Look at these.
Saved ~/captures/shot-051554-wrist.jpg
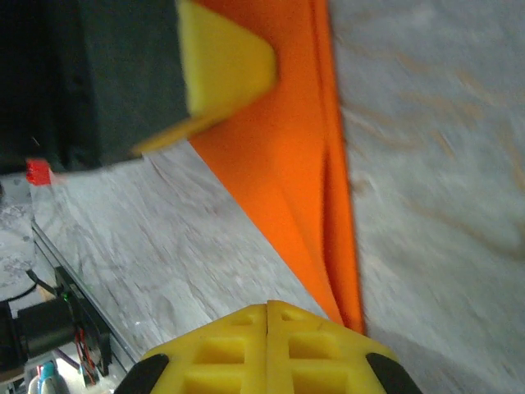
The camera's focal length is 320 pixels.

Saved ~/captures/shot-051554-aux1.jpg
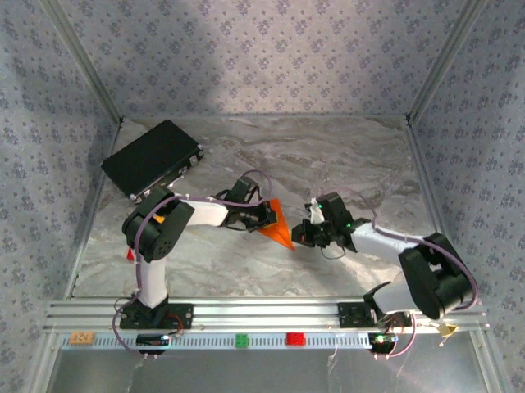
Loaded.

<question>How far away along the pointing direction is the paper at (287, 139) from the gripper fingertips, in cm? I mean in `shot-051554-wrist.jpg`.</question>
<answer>5.2</answer>
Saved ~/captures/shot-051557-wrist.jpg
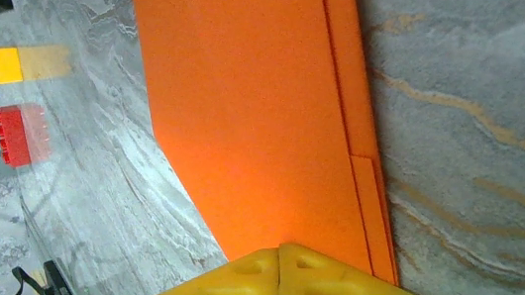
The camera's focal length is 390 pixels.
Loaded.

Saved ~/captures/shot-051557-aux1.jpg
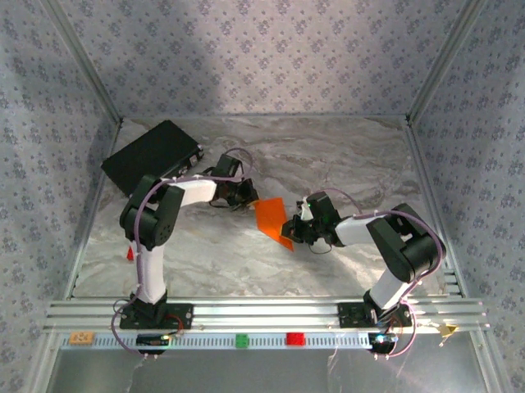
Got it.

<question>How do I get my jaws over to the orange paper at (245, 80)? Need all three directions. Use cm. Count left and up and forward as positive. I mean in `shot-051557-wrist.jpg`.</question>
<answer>(+0.8, +4.1, +1.8)</answer>
